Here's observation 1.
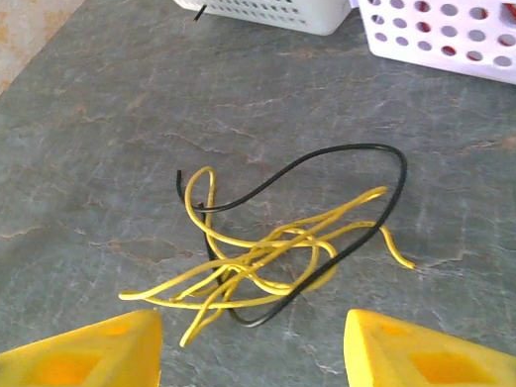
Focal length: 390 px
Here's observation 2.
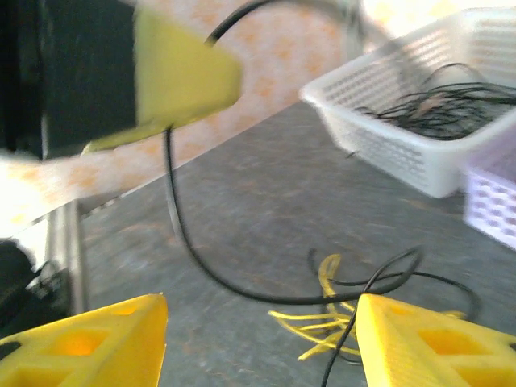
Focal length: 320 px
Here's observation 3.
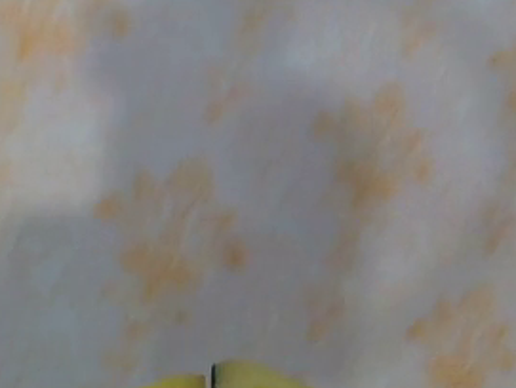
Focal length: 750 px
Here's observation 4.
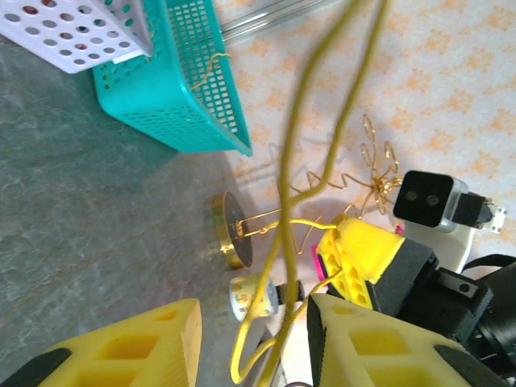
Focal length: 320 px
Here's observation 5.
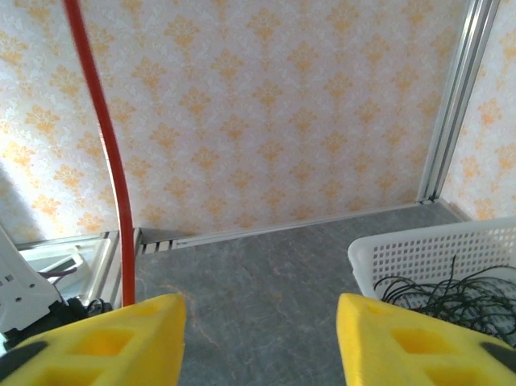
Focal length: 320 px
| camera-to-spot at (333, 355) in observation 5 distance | 46cm |
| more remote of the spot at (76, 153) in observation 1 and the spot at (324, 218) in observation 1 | The spot at (76, 153) in observation 1 |
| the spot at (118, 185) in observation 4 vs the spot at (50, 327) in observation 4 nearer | The spot at (50, 327) in observation 4 |
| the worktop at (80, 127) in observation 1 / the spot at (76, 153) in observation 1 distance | 3cm |
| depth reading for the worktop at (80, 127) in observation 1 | 38cm |
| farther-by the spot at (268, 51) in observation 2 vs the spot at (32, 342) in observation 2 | 63cm |
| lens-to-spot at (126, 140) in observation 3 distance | 26cm |
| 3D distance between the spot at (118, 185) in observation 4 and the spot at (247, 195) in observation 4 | 46cm |
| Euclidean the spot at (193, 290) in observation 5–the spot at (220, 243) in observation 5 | 13cm |
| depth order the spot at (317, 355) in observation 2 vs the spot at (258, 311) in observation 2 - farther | The spot at (258, 311) in observation 2 |
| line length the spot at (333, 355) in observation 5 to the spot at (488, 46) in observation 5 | 62cm |
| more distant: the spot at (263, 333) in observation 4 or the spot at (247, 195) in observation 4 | The spot at (247, 195) in observation 4 |
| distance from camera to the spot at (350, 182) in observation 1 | 24cm |
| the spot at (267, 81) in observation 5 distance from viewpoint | 60cm |
